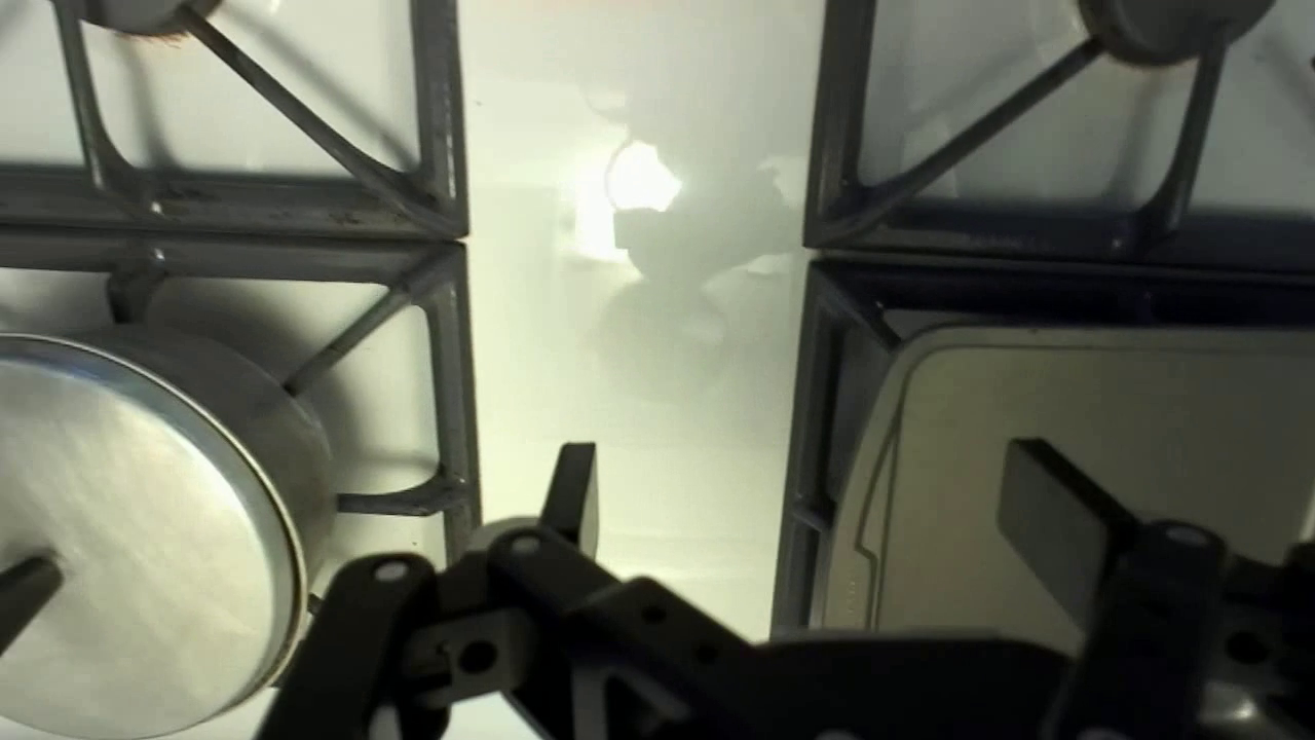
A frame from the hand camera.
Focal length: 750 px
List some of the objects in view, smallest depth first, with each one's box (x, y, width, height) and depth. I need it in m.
1. silver metal pot: [0, 327, 335, 413]; 0.250 m
2. gray cutting board: [821, 327, 494, 324]; 0.267 m
3. black stove grate: [772, 254, 543, 380]; 0.306 m
4. black stove grate: [0, 0, 468, 239]; 0.308 m
5. black stove grate: [804, 0, 511, 271]; 0.309 m
6. black stove grate: [0, 226, 481, 336]; 0.310 m

